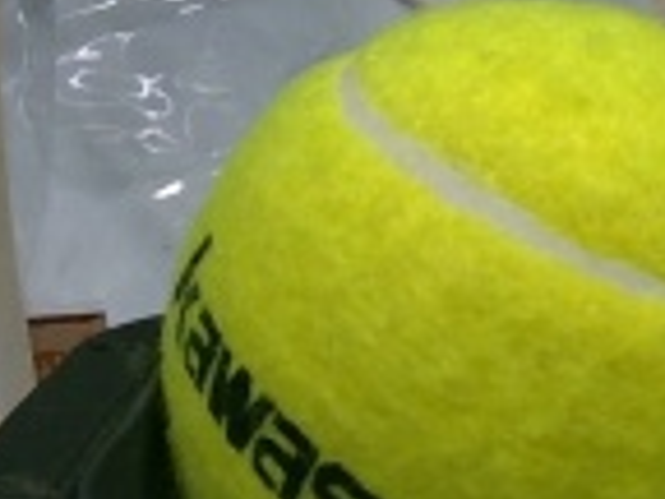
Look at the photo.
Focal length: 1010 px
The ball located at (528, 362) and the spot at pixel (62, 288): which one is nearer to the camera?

The ball located at (528, 362).

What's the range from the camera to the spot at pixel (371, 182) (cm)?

Approx. 6.8 cm.

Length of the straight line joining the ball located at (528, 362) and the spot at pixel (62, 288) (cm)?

Approx. 27.7 cm.

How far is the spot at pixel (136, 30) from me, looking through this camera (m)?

Approx. 0.431 m.

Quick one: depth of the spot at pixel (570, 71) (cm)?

Approx. 7.1 cm.

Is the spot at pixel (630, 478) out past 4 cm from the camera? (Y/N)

Y.

